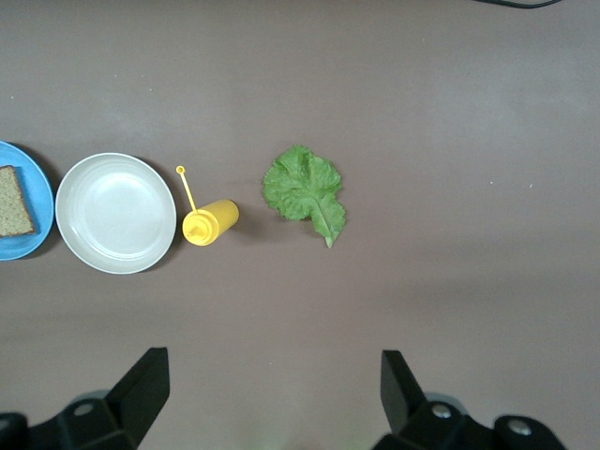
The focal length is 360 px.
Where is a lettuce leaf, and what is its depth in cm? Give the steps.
Pixel: (303, 182)
Endpoints: (272, 165), (344, 214)
Size in pixels = √((344 - 272)² + (214 - 165)²) = 87 px
Actual size ≈ 14.0 cm
Distance from the camera = focal length × actual size / size in pixels = 360 × 14.0 / 87 = 57.9 cm
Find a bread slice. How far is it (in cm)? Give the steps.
Pixel: (15, 219)
Endpoints: (17, 178), (17, 234)
Size in pixels = 234 - 178 = 56 px
Actual size ≈ 9.2 cm
Distance from the camera = focal length × actual size / size in pixels = 360 × 9.2 / 56 = 59.1 cm
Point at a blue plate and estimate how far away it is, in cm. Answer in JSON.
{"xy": [38, 196], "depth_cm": 59.2}
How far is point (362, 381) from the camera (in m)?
0.650
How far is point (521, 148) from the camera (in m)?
0.575
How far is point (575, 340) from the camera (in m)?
0.628
